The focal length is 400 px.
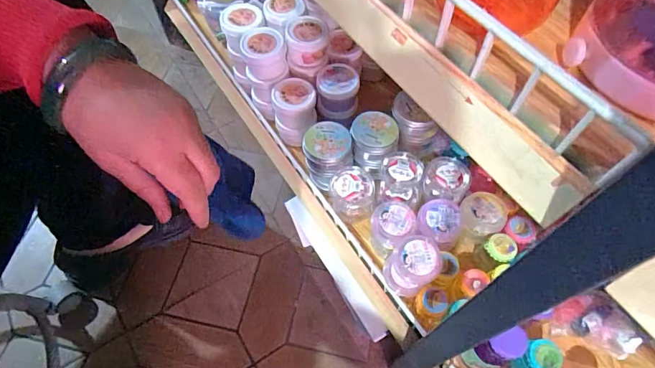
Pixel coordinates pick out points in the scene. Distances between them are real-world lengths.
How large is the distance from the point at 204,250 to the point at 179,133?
1.531 ft

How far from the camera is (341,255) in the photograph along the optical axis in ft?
2.003

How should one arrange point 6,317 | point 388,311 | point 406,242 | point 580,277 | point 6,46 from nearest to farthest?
point 580,277, point 6,46, point 406,242, point 388,311, point 6,317

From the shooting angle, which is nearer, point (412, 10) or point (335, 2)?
point (412, 10)

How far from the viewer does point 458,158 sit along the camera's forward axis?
0.559 metres

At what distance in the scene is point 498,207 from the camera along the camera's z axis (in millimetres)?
527

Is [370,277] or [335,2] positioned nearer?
[335,2]

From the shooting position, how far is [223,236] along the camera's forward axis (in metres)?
0.707

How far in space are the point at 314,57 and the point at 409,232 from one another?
0.307m

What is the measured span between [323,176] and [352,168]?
51 millimetres

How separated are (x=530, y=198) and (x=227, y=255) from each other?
1.879ft

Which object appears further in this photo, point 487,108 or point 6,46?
point 6,46

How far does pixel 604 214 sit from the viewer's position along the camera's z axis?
0.539 feet

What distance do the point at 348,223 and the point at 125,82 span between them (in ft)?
1.270

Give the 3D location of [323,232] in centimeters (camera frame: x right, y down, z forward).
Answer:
(-0.7, 7.6, 63.5)

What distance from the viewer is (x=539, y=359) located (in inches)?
18.03

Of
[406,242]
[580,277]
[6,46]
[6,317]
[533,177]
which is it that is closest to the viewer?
[580,277]

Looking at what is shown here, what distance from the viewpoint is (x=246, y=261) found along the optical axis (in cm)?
68.9

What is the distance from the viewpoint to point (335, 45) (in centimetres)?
66.3

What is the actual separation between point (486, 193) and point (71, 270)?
0.644 m

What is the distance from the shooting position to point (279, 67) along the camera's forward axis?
23.62 inches

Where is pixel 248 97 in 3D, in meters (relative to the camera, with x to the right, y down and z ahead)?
(-0.137, -0.150, 0.696)

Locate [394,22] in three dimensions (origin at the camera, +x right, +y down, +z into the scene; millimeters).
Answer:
(42, -102, 253)
